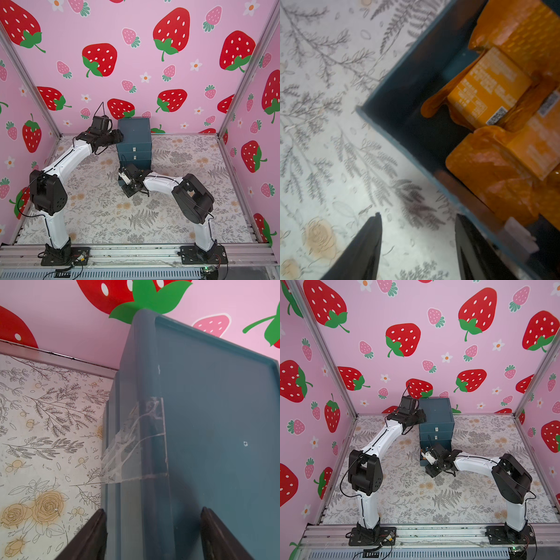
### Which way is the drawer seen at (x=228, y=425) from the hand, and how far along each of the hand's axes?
right by 2.5 inches / up by 1.0 inches / forward by 2.4 inches

